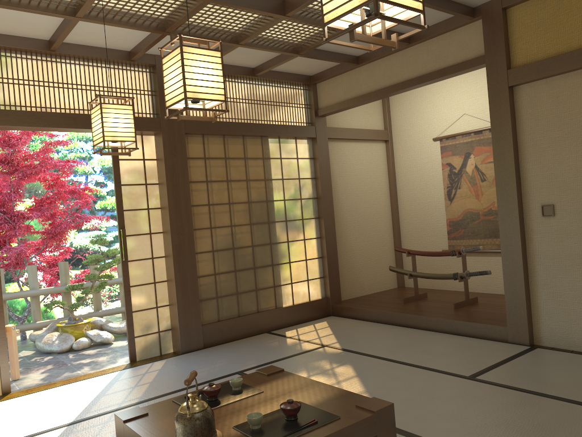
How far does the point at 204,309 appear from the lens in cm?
531

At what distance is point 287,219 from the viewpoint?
19.9ft

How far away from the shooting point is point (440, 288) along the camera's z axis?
670cm

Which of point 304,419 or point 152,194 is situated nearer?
point 304,419

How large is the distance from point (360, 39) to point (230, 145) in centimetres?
421

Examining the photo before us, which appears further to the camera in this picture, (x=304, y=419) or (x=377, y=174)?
(x=377, y=174)

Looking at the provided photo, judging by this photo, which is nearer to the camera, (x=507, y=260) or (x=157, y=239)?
(x=507, y=260)

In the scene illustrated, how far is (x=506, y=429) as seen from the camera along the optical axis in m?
2.79

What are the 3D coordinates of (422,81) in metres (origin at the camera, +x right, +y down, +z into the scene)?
(1.31, -1.36, 5.02)

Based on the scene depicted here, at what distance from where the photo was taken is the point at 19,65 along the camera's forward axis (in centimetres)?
434

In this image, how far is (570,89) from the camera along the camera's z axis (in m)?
3.99

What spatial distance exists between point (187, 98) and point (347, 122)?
4634 millimetres

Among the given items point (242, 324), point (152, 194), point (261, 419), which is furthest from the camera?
point (242, 324)

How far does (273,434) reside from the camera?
2.18 metres

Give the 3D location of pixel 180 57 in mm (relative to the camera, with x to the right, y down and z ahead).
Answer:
(-509, -739, 2320)

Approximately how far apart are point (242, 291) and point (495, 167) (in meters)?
2.91

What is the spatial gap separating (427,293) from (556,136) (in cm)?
269

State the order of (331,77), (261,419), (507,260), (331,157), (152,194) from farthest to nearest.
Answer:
(331,157), (331,77), (152,194), (507,260), (261,419)

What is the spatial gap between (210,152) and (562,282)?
3586 millimetres

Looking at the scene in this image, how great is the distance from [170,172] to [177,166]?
0.34 feet

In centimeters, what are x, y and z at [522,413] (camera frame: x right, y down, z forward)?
(137, 115, 299)

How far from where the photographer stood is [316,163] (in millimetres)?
6310

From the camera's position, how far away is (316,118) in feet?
20.6
